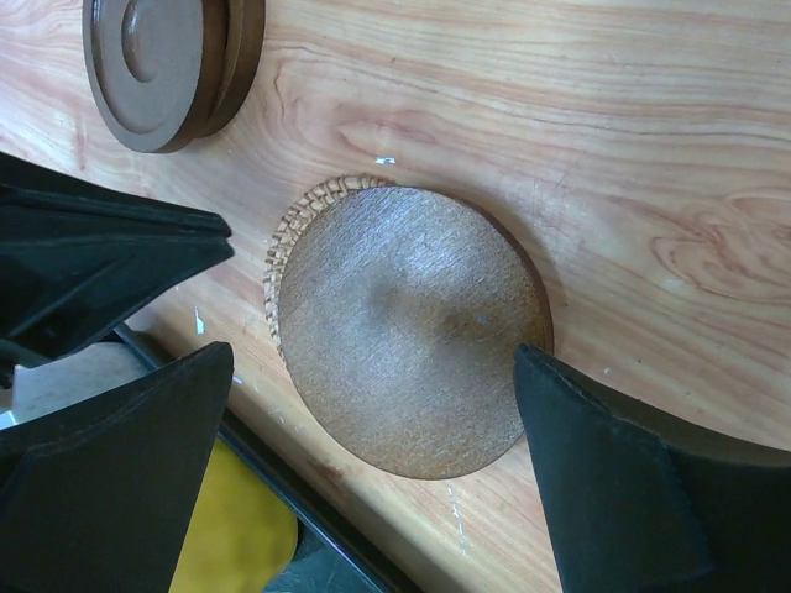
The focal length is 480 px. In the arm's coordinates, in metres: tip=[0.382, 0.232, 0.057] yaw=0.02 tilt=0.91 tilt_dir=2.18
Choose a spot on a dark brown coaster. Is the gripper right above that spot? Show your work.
Dark brown coaster: pixel (408, 328)
Spot straight below the gripper: (416, 339)
Error right in the image: about -0.003 m
Error up in the image: about 0.004 m
Image right, in the arm's axes = (cos(yaw), sin(yaw)) = (cos(0.02), sin(0.02)) = (1.000, 0.020)
Image up, in the arm's axes = (-sin(yaw), cos(yaw)) = (-0.020, 1.000)
Move = error right * image right + error up * image up = -0.003 * (1.000, 0.020) + 0.004 * (-0.020, 1.000) = (-0.003, 0.004) m
Target = tip + move = (0.382, 0.232) + (-0.003, 0.004) = (0.379, 0.236) m
Distance to move = sqrt((-0.003)^2 + 0.004^2) = 0.005 m
Lined up (within 0.02 m)? 0.005 < 0.02, so yes
